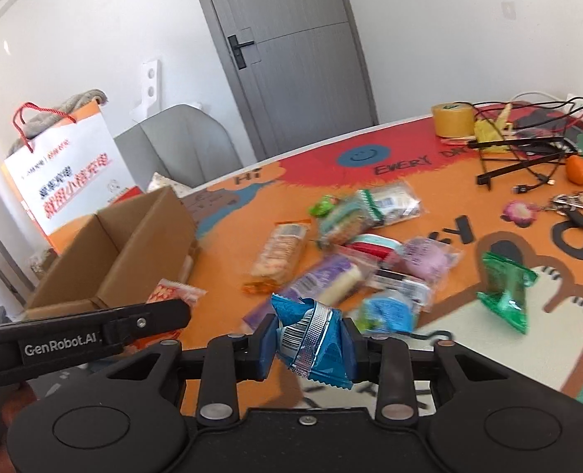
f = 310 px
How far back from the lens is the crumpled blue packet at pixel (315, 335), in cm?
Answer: 12cm, roughly.
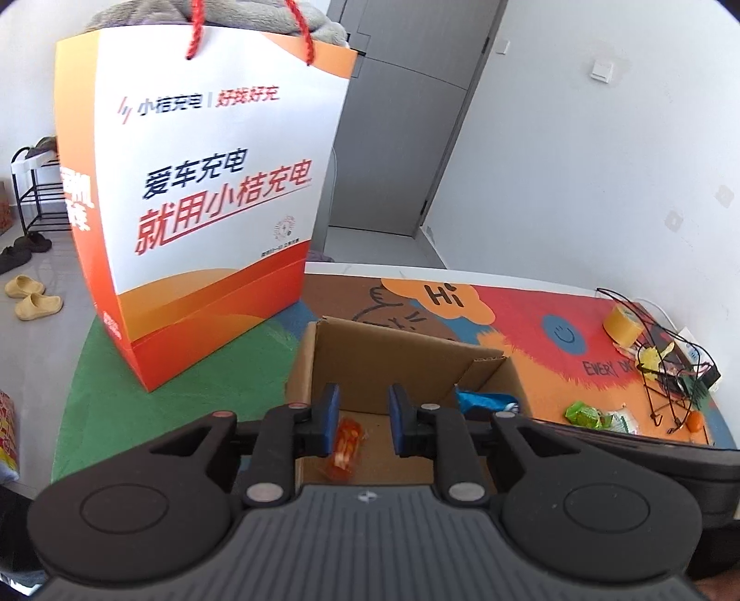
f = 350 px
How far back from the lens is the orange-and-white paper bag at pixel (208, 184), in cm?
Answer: 19cm, roughly.
